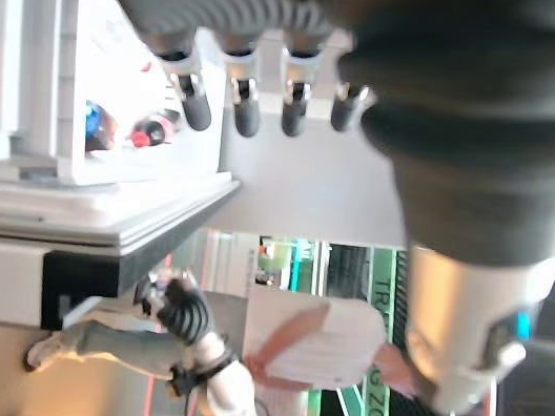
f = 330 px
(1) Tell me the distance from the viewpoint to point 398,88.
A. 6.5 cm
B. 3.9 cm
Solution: A
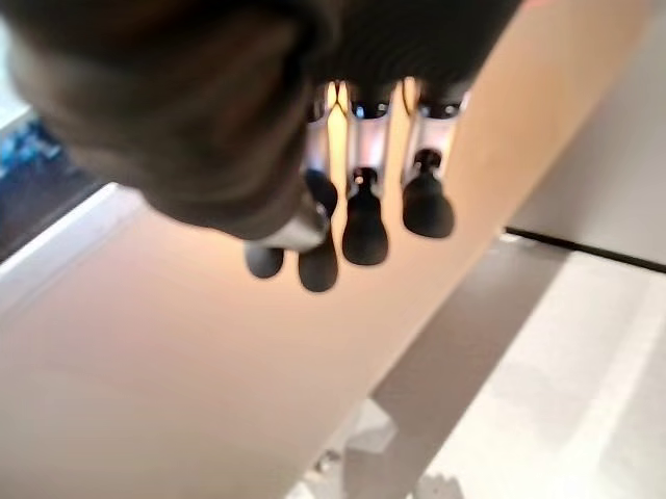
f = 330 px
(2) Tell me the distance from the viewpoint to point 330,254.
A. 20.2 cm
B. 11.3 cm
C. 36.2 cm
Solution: B
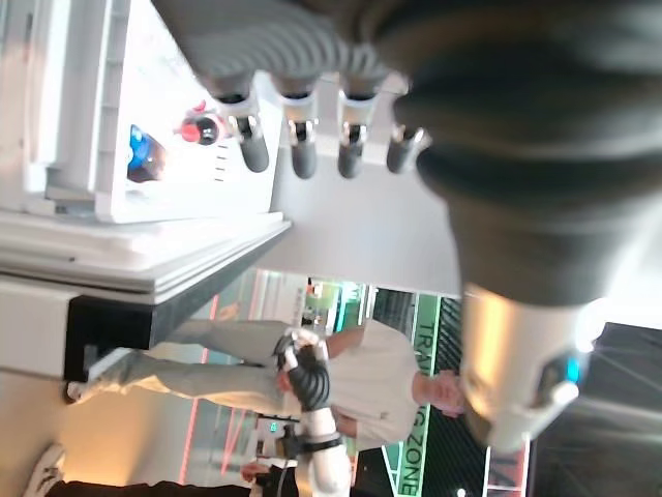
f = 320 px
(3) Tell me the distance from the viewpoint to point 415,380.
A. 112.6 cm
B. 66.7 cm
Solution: A
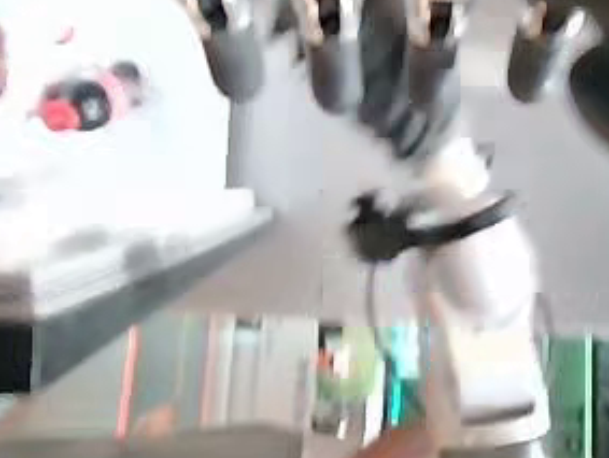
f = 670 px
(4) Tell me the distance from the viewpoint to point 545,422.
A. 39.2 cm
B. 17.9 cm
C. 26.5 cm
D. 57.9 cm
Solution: A
